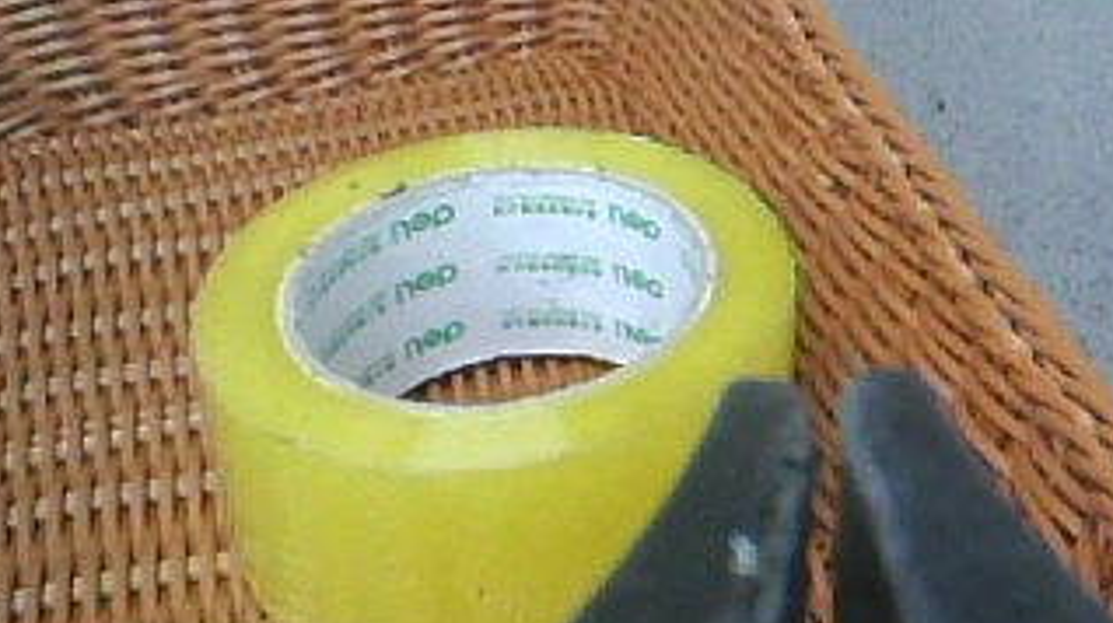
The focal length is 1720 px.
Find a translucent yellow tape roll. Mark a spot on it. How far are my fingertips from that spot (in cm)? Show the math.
Where the fingertips would meet: at (811, 582), depth ≈ 11.6 cm
Translucent yellow tape roll: at (421, 544), depth ≈ 28.5 cm
Ahead = object depth - fingertip depth = 28.5 - 11.6 = 16.9 cm
Right of the fingertips ≈ -6.5 cm
Down from the fingertips ≈ 4.2 cm
Distance = √(ahead² + right² + down²) = √(16.9² + (-6.5)² + 4.2²) = 18.6 cm
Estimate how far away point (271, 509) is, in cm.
29.5
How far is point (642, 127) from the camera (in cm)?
46.9
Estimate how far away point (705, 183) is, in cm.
35.3
